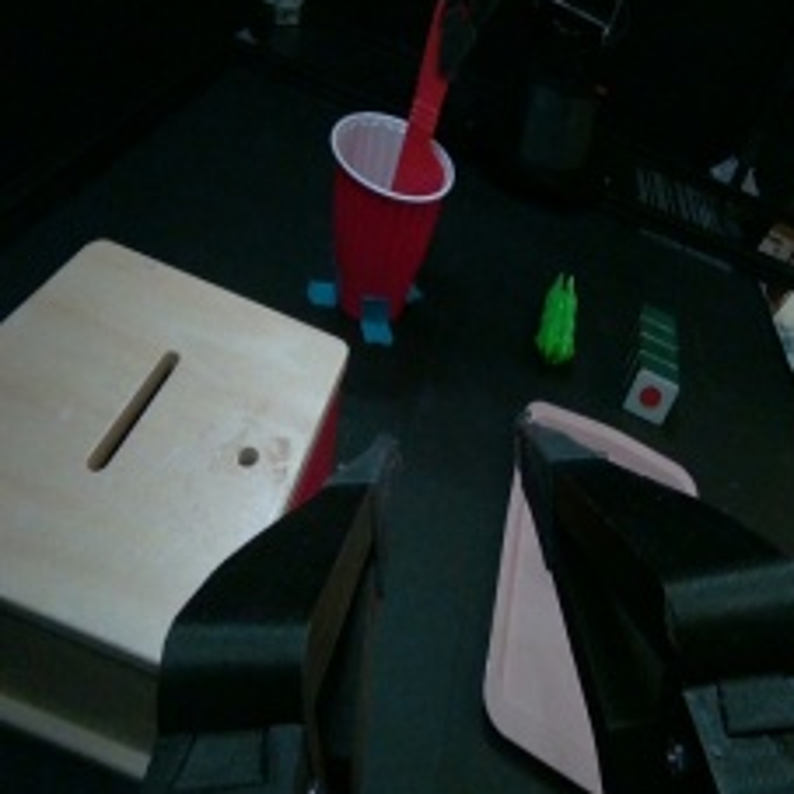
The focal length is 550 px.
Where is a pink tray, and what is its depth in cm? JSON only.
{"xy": [533, 690], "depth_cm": 32.2}
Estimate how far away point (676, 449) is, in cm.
49.6
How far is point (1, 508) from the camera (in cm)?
19.6
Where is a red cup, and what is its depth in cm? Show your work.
Pixel: (383, 236)
Endpoints: (334, 215), (435, 215)
Size in pixels = 435 - 334 = 101 px
Real size ≈ 8.0 cm
Depth = focal length × real size / size in pixels = 550 × 8.0 / 101 = 43.6 cm
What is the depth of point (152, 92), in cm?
57.9
